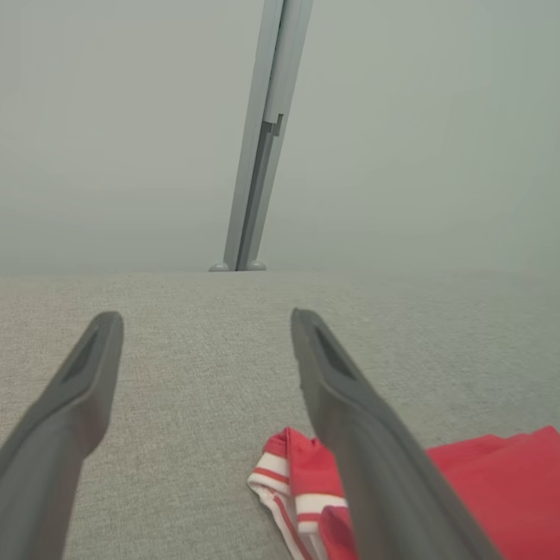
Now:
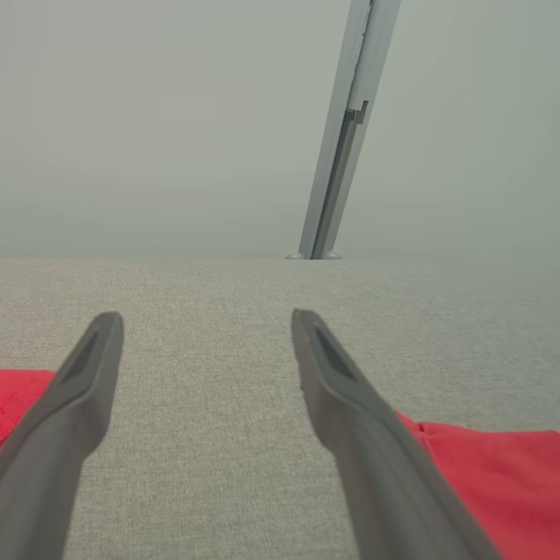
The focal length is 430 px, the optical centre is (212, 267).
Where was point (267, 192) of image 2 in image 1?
[189, 204]
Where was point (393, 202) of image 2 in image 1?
[311, 212]
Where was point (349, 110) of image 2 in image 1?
[265, 122]
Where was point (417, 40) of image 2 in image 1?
[328, 56]
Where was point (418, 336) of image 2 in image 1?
hidden
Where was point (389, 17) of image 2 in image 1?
[301, 34]
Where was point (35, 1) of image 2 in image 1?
out of view
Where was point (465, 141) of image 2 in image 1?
[376, 153]
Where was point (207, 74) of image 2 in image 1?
[122, 84]
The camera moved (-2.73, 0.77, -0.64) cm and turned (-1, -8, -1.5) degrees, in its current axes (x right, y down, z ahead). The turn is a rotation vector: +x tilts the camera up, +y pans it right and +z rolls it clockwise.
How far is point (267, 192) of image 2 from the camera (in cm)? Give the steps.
In image 1: (189, 204)
Lens distortion: small
With the camera's turn undone = (189, 204) rotated by (1, 8, 1.5) degrees = (251, 196)
Disparity in x = 251 − 267 = -16 px
Pixels from centre = 251 − 212 = 39 px
Depth = (focal length × move right − pixels from centre × move ahead) / disparity = (430 × (-2.73) − 39 × (-0.64)) / (-16) = (-1173.9 − (-24.96)) / (-16) = -1148.94 / (-16) = 71.8 cm
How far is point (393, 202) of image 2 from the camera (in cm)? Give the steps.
In image 1: (311, 212)
Lens distortion: small
With the camera's turn undone = (311, 212) rotated by (1, 8, 1.5) degrees = (379, 205)
Disparity in x = 379 − 393 = -14 px
Pixels from centre = 379 − 212 = 167 px
Depth = (focal length × move right − pixels from centre × move ahead) / disparity = (430 × (-2.73) − 167 × (-0.64)) / (-14) = (-1173.9 − (-106.88)) / (-14) = -1067.02 / (-14) = 76.2 cm
